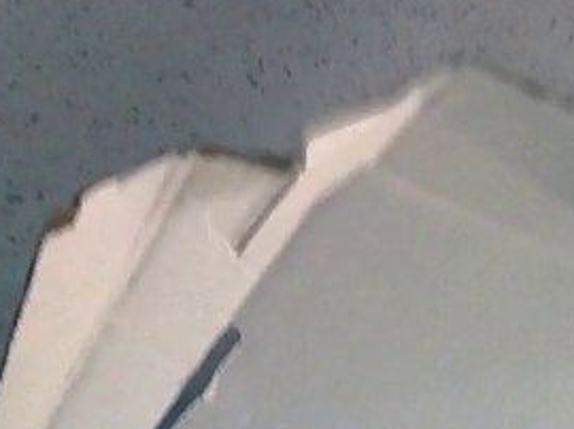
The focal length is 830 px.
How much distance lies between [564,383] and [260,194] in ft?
0.24

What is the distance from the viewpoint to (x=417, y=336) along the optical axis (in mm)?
157

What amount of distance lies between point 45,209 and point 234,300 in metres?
0.12

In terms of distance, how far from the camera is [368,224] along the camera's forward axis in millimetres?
138

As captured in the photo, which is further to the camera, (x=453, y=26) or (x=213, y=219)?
(x=453, y=26)

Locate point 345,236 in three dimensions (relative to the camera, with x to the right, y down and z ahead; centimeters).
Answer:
(0.9, 0.4, 14.0)

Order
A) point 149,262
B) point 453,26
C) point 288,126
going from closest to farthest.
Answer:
point 149,262 → point 288,126 → point 453,26

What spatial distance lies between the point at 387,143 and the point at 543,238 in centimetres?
3.2

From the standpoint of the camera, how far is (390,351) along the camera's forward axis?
16.0cm

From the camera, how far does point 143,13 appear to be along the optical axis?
28.3 centimetres

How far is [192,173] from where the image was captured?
0.12m

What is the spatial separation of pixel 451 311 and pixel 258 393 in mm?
45

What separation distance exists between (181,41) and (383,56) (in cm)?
8.5

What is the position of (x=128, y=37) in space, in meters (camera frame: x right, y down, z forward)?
(-0.054, -0.060, 0.276)

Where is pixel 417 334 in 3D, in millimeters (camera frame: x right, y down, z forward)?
(23, 22, 156)

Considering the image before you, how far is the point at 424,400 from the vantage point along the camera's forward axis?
16.6 centimetres

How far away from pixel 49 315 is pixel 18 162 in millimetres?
140

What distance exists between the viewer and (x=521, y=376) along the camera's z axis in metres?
0.16

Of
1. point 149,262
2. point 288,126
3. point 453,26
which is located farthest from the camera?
point 453,26

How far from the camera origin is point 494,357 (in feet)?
0.52

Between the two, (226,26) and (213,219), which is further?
(226,26)

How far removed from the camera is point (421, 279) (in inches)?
5.78
